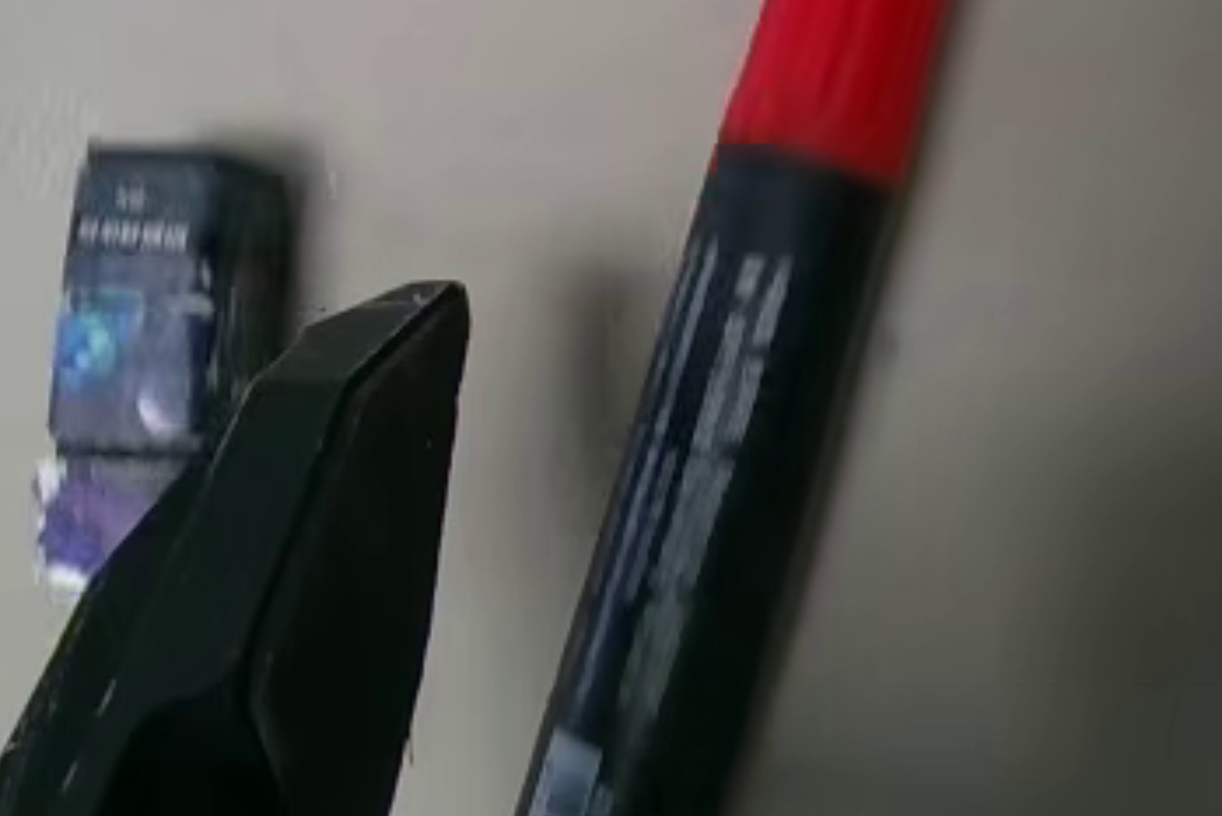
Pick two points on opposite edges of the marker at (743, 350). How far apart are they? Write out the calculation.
True size ≈ 2.1 cm
Endpoints: (661, 326), (859, 384)
Size in pixels = √((859 - 661)² + (384 - 326)²) = 206 px
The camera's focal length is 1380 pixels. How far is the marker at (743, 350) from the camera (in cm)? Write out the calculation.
Depth = focal length · true size / size in pixels = 1380 · 2.1 / 206 = 14.1 cm
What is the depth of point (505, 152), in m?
0.145
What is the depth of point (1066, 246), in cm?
13.4
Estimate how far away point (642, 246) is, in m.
0.143
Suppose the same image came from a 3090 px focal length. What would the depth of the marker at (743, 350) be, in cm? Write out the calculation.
Depth = focal length · true size / size in pixels = 3090 · 2.1 / 206 = 31.5 cm
